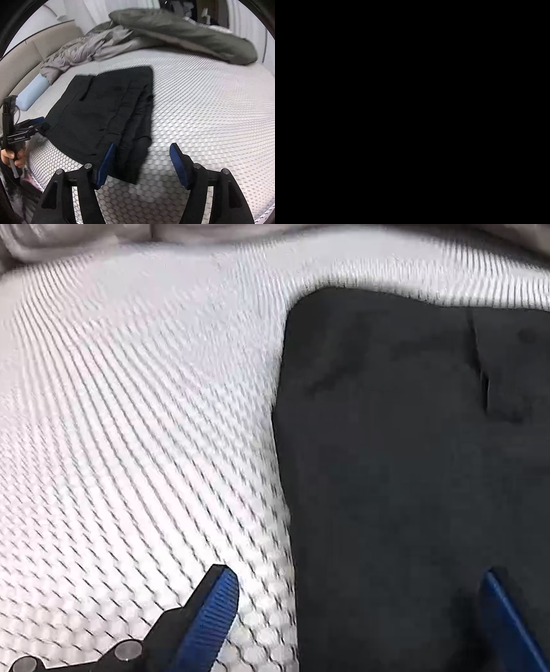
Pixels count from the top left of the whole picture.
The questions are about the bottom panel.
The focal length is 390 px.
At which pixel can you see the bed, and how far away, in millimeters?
(82, 449), 221 millimeters

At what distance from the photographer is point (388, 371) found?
0.688 ft

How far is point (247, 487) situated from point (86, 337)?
0.806ft

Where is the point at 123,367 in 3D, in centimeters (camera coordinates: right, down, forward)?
(-11.9, -6.2, 28.5)

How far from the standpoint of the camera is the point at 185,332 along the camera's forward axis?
316 millimetres

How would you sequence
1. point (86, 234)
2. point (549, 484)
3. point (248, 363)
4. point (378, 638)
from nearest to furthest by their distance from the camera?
point (378, 638) → point (549, 484) → point (248, 363) → point (86, 234)

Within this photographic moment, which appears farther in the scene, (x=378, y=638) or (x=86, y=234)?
(x=86, y=234)

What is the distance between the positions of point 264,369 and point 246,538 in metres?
0.137

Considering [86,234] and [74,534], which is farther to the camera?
[86,234]

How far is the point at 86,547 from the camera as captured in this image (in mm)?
171

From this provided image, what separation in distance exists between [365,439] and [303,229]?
0.459 m

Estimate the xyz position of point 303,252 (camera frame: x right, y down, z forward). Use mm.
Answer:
(26, -252, 463)

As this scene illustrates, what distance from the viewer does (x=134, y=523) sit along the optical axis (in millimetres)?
181

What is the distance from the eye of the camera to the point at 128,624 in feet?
0.474

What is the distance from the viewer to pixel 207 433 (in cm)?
22.5

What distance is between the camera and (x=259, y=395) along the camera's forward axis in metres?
0.249

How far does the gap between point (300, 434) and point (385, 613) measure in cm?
9.2

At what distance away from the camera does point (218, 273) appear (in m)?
0.416
